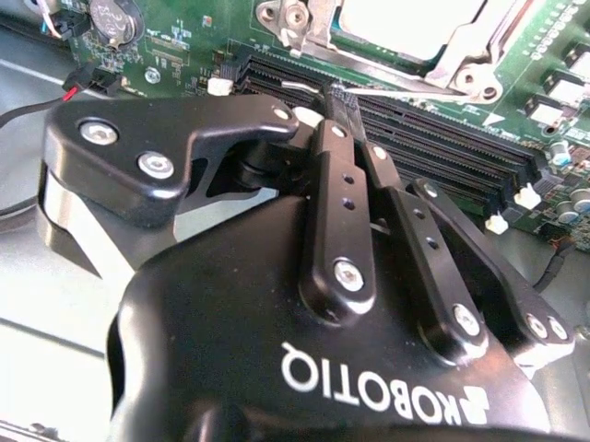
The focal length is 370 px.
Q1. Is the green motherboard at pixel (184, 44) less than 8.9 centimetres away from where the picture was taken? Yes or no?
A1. no

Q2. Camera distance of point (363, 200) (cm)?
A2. 8.5

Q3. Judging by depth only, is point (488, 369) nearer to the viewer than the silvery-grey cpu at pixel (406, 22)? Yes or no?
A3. yes

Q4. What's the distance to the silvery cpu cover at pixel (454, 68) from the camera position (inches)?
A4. 5.3

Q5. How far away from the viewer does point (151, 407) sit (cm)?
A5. 4.5

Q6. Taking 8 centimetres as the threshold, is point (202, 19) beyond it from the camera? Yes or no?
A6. yes

